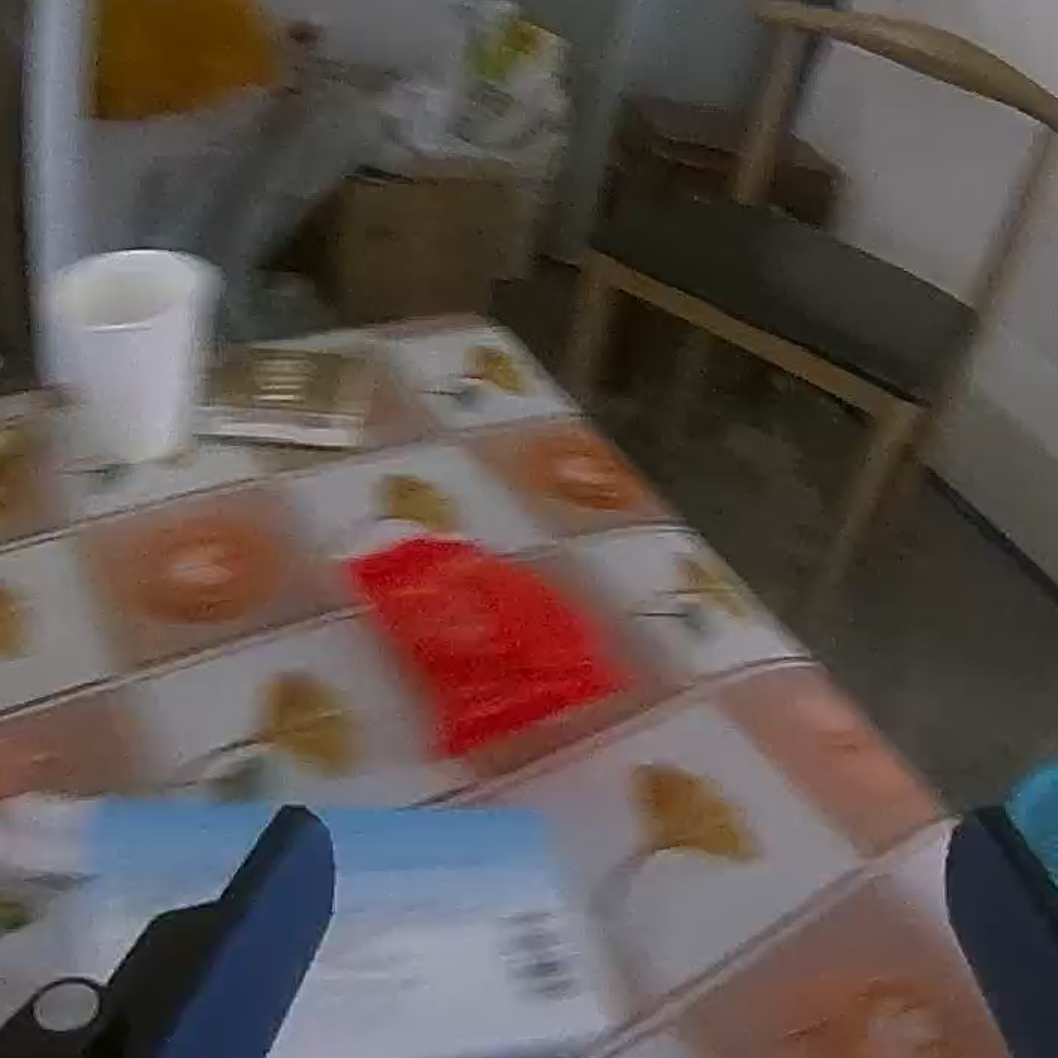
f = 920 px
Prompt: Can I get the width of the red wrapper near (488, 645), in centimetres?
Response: 6.4 cm.

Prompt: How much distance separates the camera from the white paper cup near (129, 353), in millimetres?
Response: 343 mm.

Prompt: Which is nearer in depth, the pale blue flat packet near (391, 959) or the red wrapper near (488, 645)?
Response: The pale blue flat packet.

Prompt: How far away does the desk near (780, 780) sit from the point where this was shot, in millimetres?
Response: 334 mm.

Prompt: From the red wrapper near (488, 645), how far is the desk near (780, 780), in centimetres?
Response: 11.8 cm.

